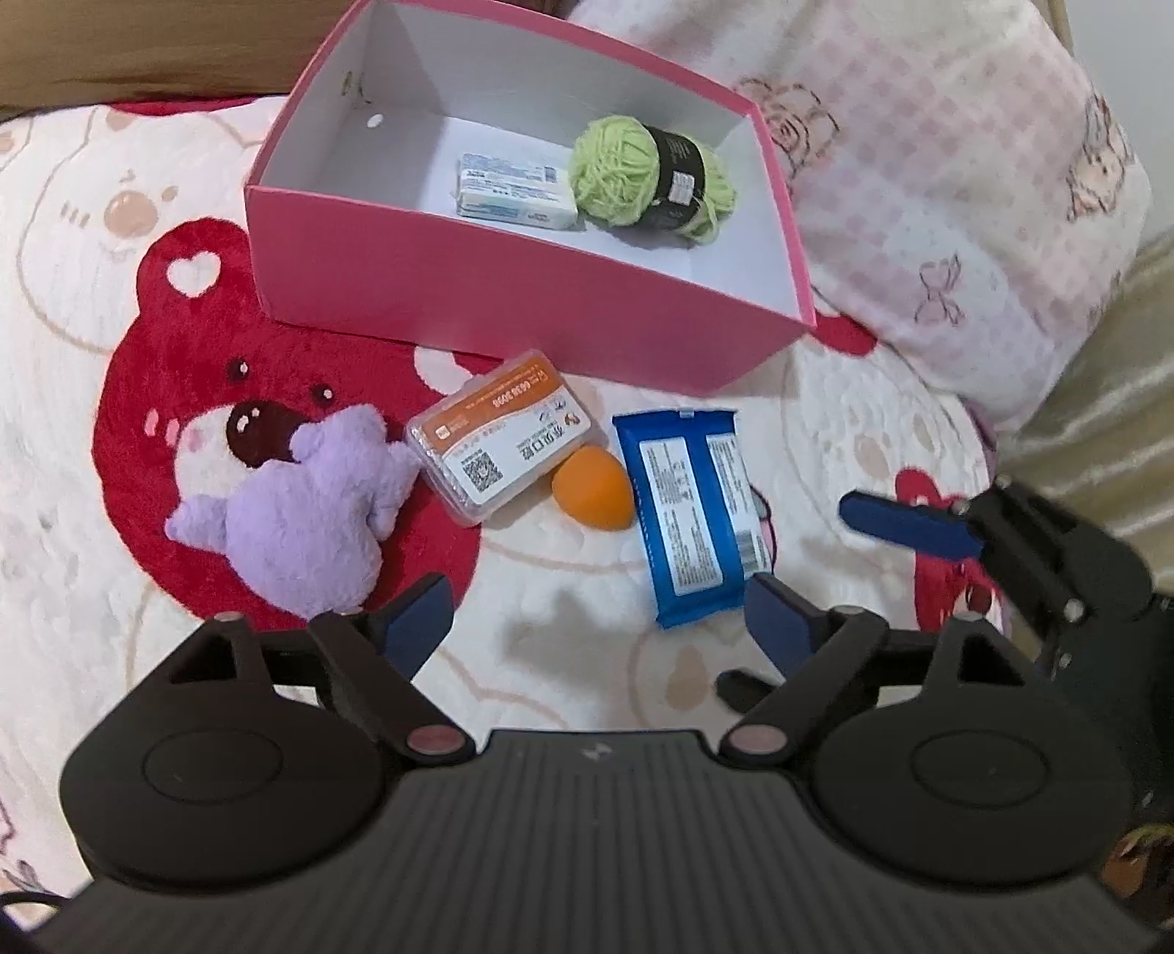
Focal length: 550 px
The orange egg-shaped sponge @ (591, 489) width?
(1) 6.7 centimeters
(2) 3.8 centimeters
2
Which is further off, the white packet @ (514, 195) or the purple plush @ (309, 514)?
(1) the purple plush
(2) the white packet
2
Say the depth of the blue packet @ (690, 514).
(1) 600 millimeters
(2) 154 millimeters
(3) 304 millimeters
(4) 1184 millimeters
3
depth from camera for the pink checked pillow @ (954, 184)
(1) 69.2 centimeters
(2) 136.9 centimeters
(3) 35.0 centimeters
3
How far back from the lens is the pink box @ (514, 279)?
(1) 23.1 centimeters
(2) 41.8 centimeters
1
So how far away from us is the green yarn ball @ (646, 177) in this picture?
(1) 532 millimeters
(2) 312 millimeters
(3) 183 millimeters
2
